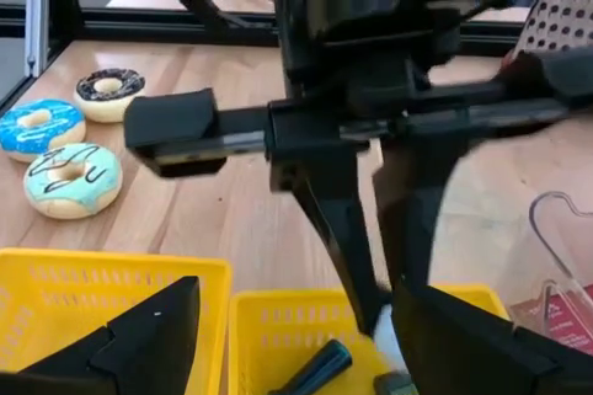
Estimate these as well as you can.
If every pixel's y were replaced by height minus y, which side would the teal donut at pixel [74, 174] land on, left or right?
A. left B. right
A
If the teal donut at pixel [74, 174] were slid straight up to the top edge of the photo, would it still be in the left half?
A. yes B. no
A
